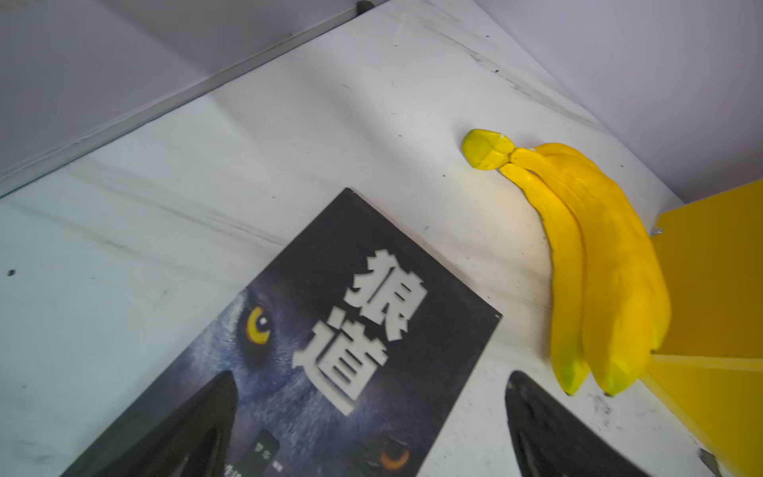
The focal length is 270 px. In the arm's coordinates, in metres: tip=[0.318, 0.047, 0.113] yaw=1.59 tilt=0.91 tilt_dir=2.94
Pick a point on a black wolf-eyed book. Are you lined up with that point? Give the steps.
Black wolf-eyed book: pixel (330, 330)
Spot straight below the gripper: (339, 375)
Offset right in the image ≈ -0.008 m
Offset up in the image ≈ 0.025 m
Image right, in the arm's axes = (cos(yaw), sin(yaw)) = (cos(1.59), sin(1.59)) = (-0.019, 1.000)
Image up, in the arm's axes = (-sin(yaw), cos(yaw)) = (-1.000, -0.019)
Move = offset right · image right + offset up · image up = -0.008 · (-0.019, 1.000) + 0.025 · (-1.000, -0.019) = (-0.025, -0.008) m
New position = tip + move = (0.318, 0.047) + (-0.025, -0.008) = (0.293, 0.039) m
Distance to move = √((-0.025)² + (-0.008)²) = 0.026 m
Lined up (within 0.02 m)? 0.026 ≥ 0.02, so no
